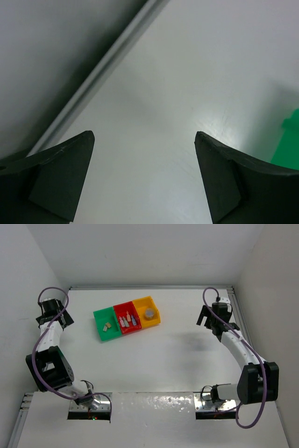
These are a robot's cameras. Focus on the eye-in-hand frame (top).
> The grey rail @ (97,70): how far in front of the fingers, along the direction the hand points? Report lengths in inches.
6.4 in
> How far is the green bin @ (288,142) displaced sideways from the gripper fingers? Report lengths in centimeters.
19.6 cm right
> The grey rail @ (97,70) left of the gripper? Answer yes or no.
yes
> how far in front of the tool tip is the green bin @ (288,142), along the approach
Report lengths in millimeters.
45 mm
